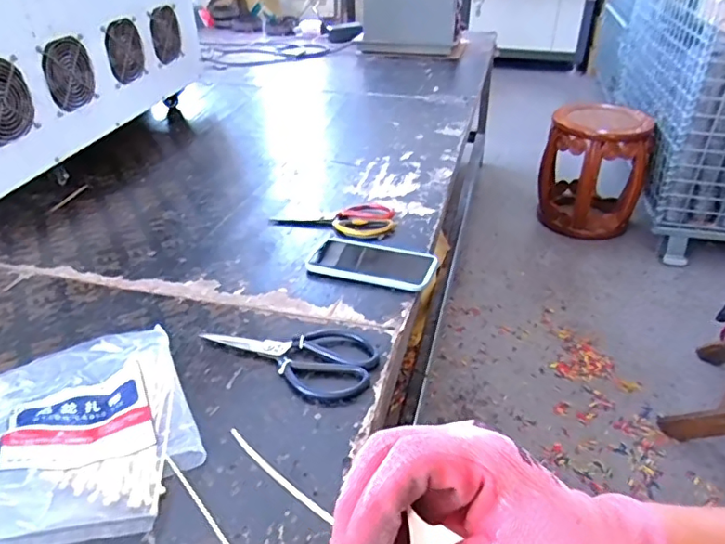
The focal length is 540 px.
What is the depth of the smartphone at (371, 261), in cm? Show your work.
Opposite edges: (312, 255), (434, 276)
Actual size across the line of sight ≈ 17.1 cm
Size in the image = √((434 − 312)² + (276 − 255)²) = 124 px
Depth = focal length × actual size / size in the image = 540 × 17.1 / 124 = 74.5 cm
